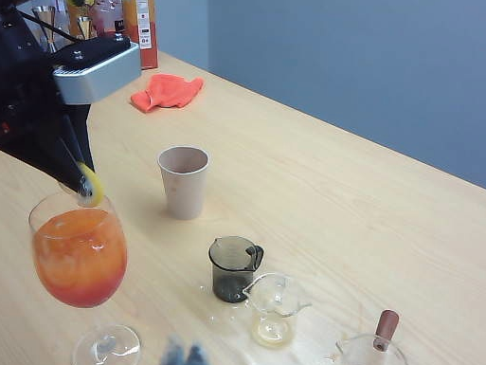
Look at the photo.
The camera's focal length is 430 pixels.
**Question:** Is it true that the bottle at x=106, y=11 is closer to the camera than the paper cup?
**Answer:** No

**Question:** Which of the paper cup or the bottle at x=106, y=11 survives longer if the picture is cropped upward from its bottom?
**Answer:** The bottle

**Question:** Say the bottle at x=106, y=11 is blown rightward. Does it drift toward the edge or the middle of the image?
**Answer:** The middle

**Question:** Suppose the photo is turned upside down. Does the paper cup end up nearer the bottom than the bottle at x=106, y=11?
**Answer:** No

**Question:** Which side of the bottle at x=106, y=11, right or left in the camera view, faces away from the paper cup?
**Answer:** Left

